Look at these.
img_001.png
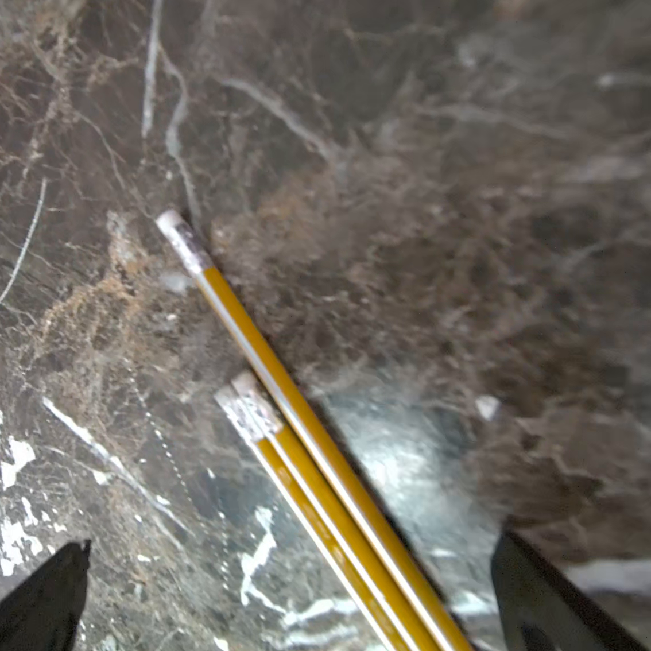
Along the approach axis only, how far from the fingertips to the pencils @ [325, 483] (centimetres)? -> ~2.4 cm
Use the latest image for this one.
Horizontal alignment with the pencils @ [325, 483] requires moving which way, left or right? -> right
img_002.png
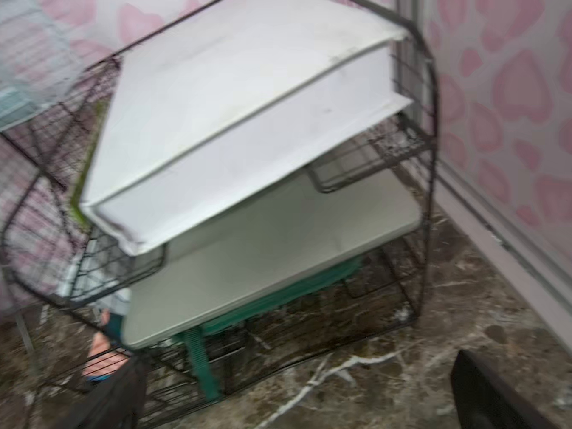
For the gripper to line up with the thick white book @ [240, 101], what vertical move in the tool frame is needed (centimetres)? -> up 6.9 cm
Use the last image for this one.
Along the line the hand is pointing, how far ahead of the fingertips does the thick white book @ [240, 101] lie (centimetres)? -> ~9.0 cm
